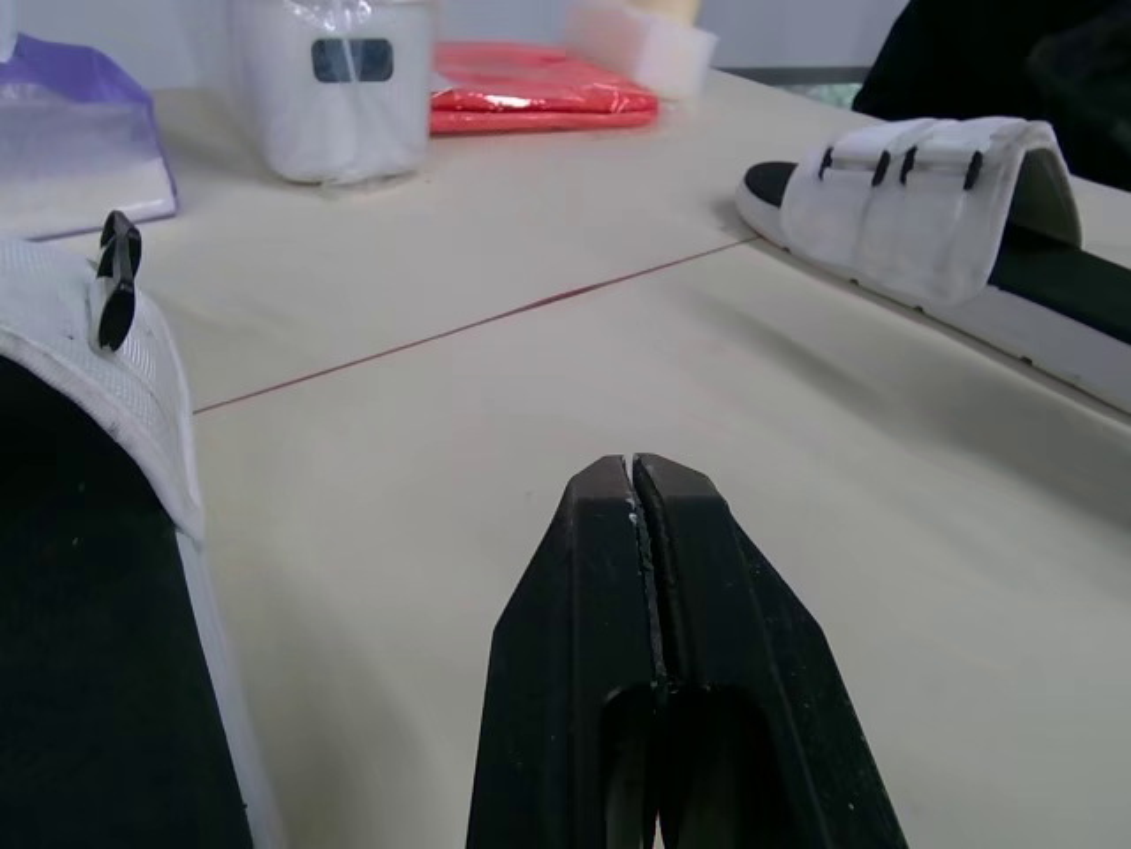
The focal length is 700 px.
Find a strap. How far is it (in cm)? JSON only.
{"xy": [905, 204], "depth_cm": 29.3}
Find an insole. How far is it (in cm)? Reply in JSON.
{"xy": [115, 759], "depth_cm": 10.6}
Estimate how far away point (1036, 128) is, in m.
0.27
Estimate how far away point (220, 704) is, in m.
0.12
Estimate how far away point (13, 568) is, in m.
0.13
